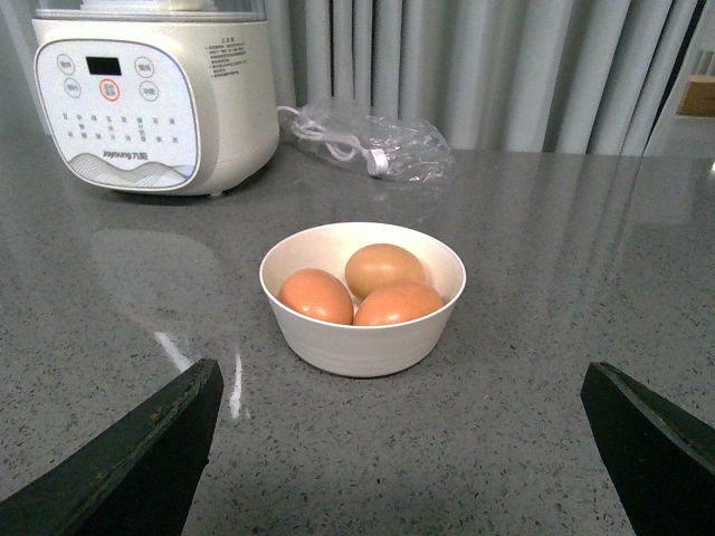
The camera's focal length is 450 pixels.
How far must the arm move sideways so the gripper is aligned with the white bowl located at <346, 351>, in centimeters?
1.4 centimeters left
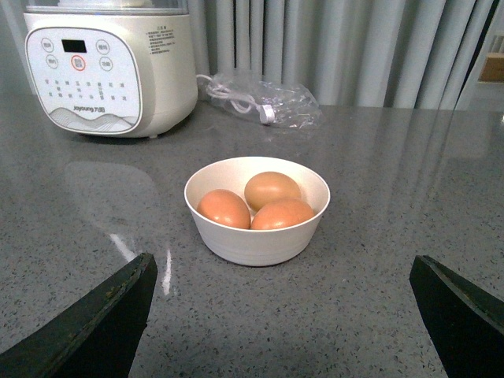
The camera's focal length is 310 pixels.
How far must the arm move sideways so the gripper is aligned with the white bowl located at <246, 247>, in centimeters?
1.3 centimeters left
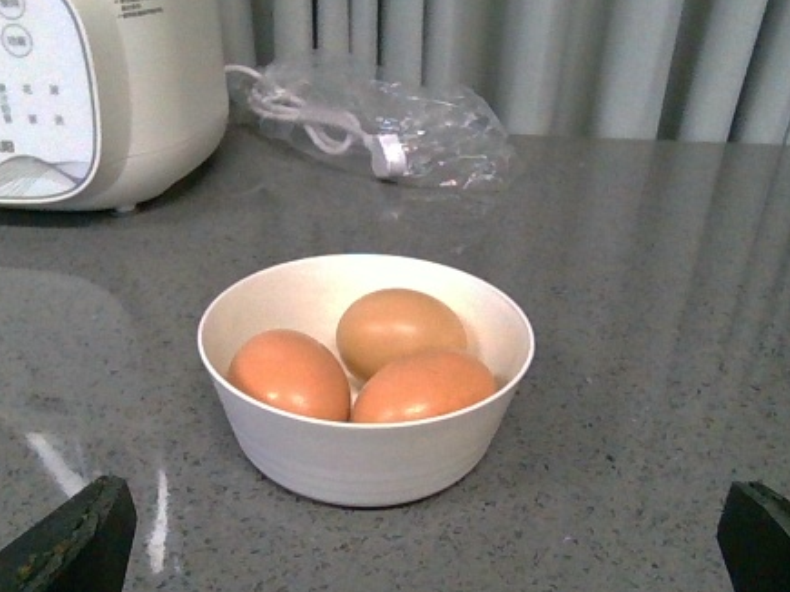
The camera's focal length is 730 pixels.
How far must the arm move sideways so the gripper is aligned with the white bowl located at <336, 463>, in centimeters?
1.4 centimeters left
